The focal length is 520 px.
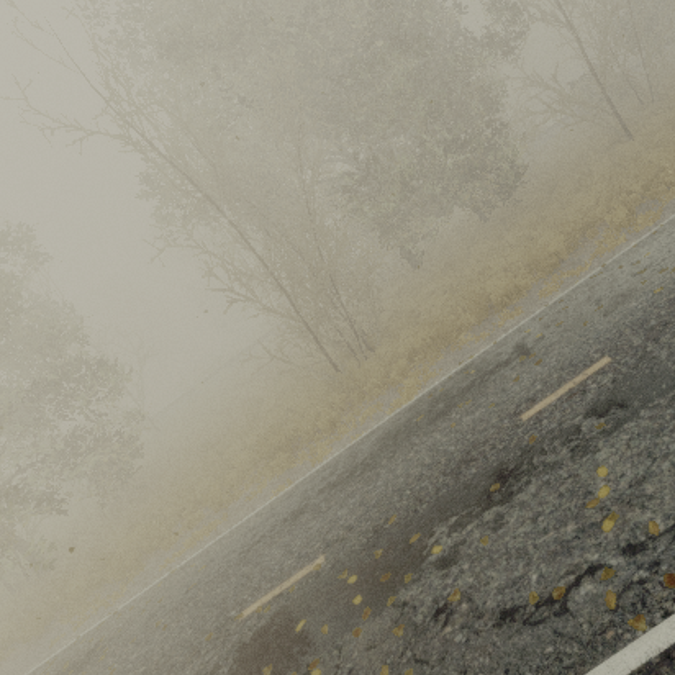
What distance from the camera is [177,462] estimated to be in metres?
22.4

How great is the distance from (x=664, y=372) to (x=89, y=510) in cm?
2488

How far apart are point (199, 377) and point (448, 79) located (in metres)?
33.1

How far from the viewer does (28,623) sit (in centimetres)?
1655

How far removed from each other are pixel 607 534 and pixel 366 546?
346 cm

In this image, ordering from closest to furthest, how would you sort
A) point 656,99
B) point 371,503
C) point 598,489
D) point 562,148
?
point 598,489 → point 371,503 → point 656,99 → point 562,148

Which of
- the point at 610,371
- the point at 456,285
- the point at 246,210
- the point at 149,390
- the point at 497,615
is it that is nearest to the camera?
the point at 497,615

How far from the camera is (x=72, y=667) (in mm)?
11110

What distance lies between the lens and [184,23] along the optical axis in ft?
55.3

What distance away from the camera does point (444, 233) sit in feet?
91.3

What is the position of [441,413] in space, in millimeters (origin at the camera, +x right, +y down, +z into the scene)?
(1904, 1327, 9458)

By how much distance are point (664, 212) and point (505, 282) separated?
392cm

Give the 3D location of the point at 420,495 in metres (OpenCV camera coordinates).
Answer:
(1.20, 2.19, 7.59)

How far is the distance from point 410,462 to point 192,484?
10.9 m

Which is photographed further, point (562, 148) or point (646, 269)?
point (562, 148)

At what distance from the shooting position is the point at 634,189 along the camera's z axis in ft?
42.1

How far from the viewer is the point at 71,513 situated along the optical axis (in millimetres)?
30083

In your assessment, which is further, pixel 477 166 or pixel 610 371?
pixel 477 166

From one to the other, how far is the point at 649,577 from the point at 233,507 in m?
10.8

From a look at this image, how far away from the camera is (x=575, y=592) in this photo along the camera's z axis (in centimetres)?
469

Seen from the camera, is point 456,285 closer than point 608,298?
No

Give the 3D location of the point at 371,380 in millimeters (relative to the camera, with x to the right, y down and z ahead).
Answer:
(930, 1066, 13775)
